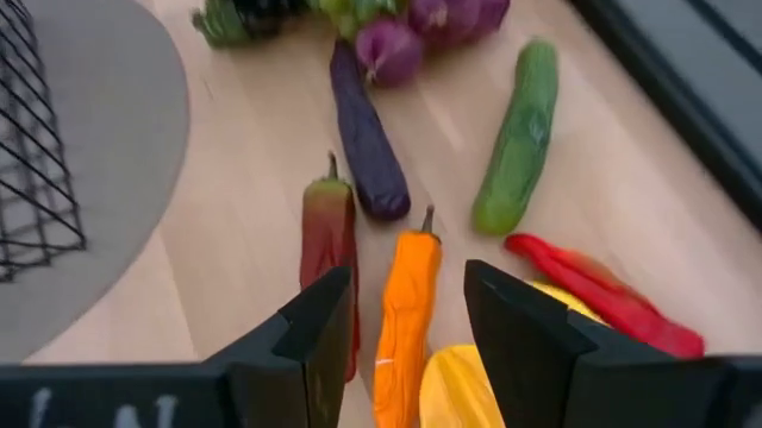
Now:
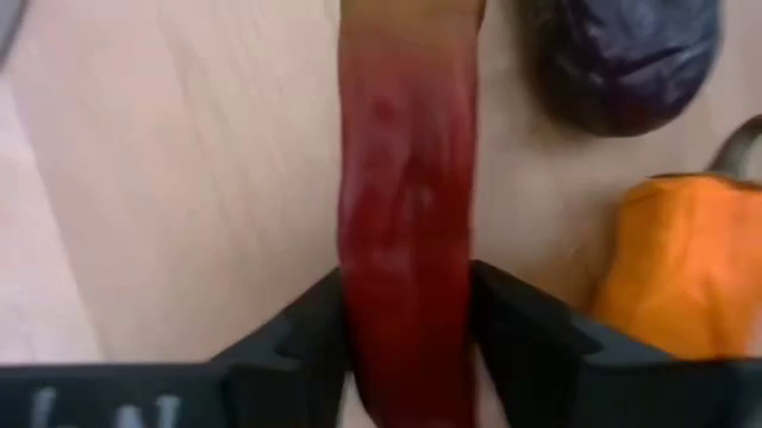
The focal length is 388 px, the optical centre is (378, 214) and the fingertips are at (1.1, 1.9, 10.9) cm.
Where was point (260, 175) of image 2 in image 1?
[262, 258]
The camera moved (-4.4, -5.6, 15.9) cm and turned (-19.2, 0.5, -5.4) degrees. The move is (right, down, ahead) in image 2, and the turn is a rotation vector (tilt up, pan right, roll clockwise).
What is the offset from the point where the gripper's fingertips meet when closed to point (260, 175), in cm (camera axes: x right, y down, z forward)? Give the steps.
Match in image 1: (262, 258)
Lens distortion: small
With the camera's turn undone = (262, 258) rotated by (19.2, -0.5, 5.4) degrees = (258, 115)
Shift in y = 115 - 175 = -60 px
Pixels from centre = 115 - 214 = -99 px
Depth = (focal length * move down - pixels from centre * move ahead) / shift = (388 * (-5.6) - (-99) * 15.9) / (-60) = (-2172.8 - (-1574.1)) / (-60) = -598.7 / (-60) = 10.0 cm
Right of the camera = (x - centre x) * depth / focal length = (260 - 378) * 10.0 / 388 = -3.0 cm
Down from the camera = (y - centre y) * depth / focal length = (175 - 214) * 10.0 / 388 = -1.0 cm
From the fingertips = (right, down, depth) - fingertips = (-3.0, -1.0, 10.0) - (1.1, 1.9, 10.9) = (-4.1, -2.9, -0.9) cm
Is that point where the fingertips would close? no
